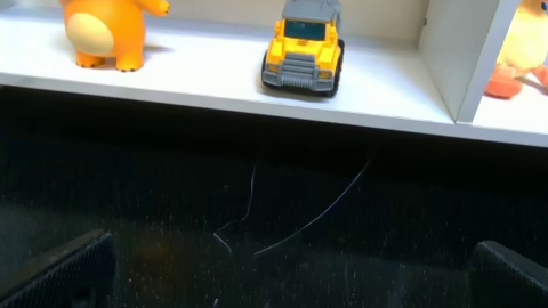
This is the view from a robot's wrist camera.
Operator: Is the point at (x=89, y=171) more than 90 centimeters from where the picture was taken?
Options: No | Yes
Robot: No
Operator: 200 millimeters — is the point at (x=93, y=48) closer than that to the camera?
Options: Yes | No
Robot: No
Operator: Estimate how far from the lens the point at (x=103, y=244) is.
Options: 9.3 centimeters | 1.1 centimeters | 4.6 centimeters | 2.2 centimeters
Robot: 9.3 centimeters
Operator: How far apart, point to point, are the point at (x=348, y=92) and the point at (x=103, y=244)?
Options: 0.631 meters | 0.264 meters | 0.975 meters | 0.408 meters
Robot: 0.264 meters
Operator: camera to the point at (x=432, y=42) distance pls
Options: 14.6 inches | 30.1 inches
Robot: 14.6 inches
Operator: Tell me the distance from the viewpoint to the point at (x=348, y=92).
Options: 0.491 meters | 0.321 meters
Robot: 0.321 meters
